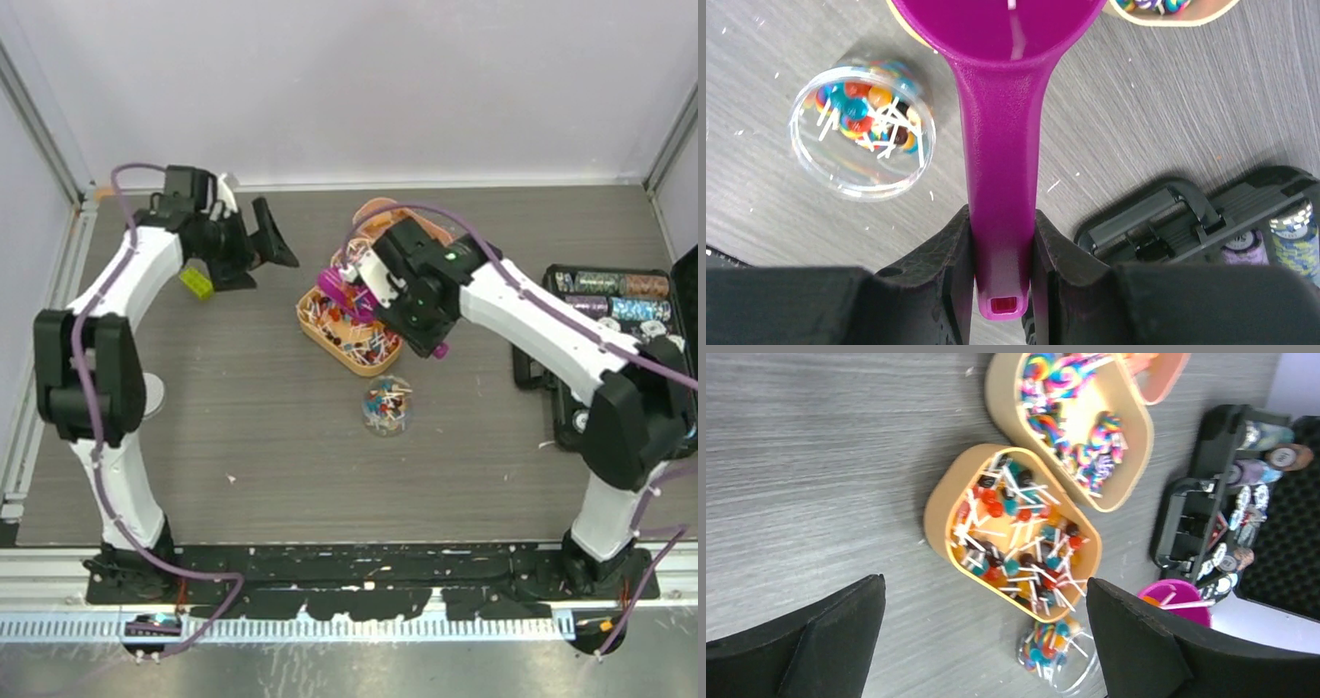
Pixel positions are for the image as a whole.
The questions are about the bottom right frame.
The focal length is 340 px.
### How far forward until the jaws are level with the candies at (1024, 515), in inches?
The candies at (1024, 515): 5.1 inches.

### How far does the candies at (1024, 515) sit to either side of the jaws, in inches?
Best guess: 1.3 inches right.

